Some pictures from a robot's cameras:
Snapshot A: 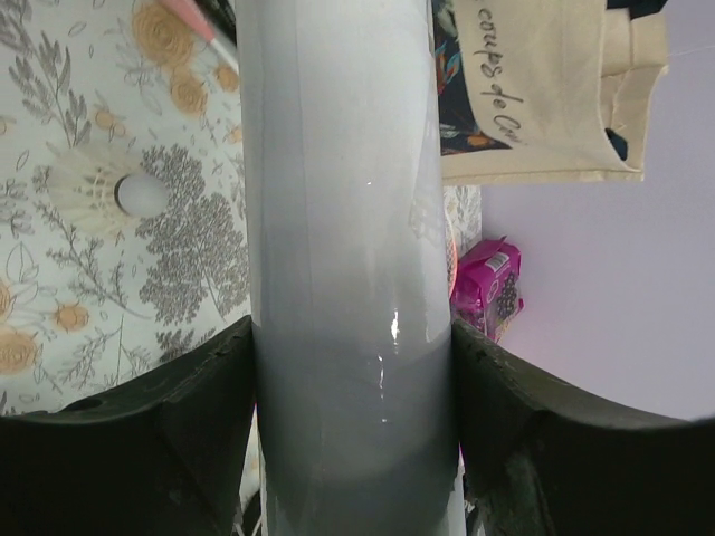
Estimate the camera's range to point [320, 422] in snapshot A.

0.113 m.

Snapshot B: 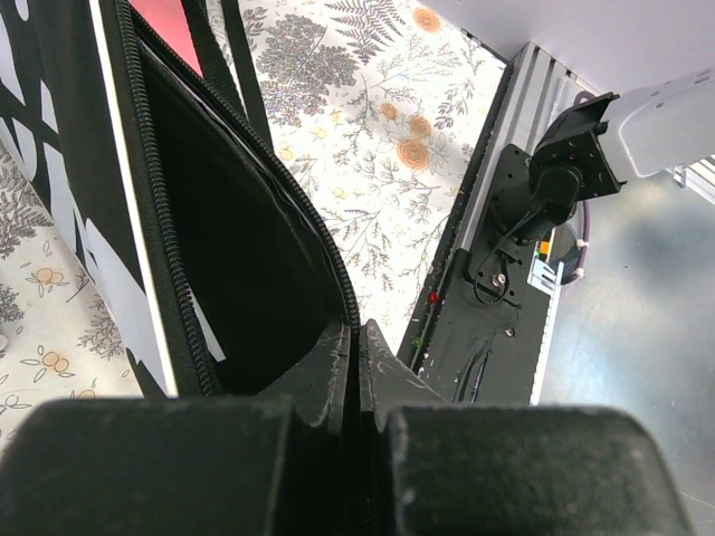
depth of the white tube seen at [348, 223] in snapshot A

0.110 m.

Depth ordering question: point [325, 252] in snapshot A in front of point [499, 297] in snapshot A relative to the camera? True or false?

True.

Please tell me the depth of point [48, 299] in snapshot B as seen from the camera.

0.304 m.

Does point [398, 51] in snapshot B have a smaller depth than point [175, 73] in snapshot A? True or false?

False.

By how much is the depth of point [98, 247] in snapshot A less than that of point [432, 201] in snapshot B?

0.155 m.

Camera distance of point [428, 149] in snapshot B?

0.487 m.

